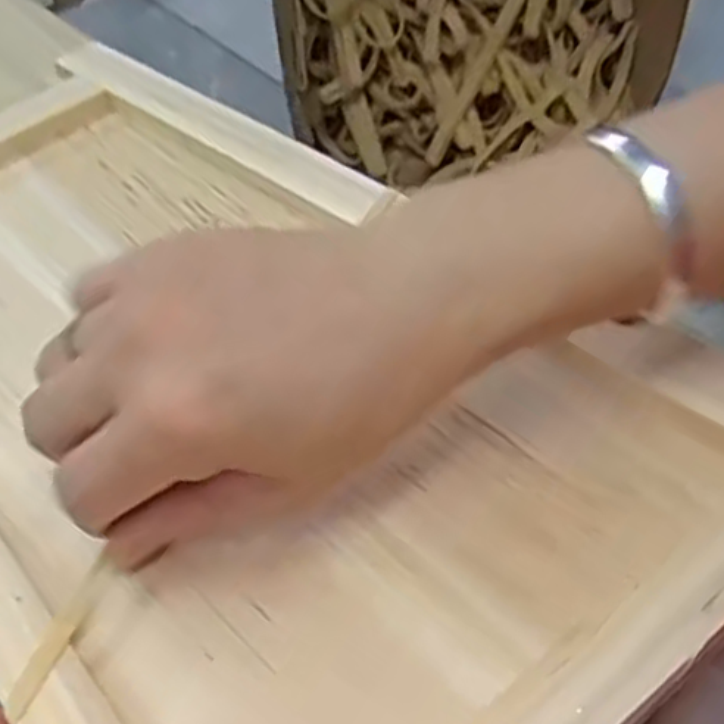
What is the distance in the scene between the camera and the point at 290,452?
26.2 centimetres

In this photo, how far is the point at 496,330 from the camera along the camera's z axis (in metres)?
0.269

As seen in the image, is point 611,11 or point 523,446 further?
point 611,11

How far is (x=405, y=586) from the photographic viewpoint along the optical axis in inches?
11.31

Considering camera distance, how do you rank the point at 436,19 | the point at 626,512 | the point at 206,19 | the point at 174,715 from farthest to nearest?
the point at 206,19
the point at 436,19
the point at 626,512
the point at 174,715

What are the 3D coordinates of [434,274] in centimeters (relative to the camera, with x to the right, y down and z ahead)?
(2.0, -2.3, 27.0)

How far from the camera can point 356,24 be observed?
2.390 ft

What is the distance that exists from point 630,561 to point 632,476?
3.3 centimetres

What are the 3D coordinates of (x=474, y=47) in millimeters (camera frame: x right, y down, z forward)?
(83, -224, 744)

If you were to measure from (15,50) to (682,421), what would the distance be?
60.1cm

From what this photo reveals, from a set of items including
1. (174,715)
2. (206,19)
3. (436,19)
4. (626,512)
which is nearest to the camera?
(174,715)

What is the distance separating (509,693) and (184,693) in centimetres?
9.3

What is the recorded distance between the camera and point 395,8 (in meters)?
0.744

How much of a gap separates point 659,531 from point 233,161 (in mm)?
267

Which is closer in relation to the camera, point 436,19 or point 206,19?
point 436,19

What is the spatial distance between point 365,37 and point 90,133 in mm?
293

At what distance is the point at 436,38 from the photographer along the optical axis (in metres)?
0.746

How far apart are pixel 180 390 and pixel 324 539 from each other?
0.266ft

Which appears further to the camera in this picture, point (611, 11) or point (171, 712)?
point (611, 11)

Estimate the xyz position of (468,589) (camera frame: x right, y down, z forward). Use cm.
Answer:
(3.2, 6.9, 28.3)

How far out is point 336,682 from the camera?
266 millimetres

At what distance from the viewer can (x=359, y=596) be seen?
11.27 inches

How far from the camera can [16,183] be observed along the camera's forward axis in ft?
1.568
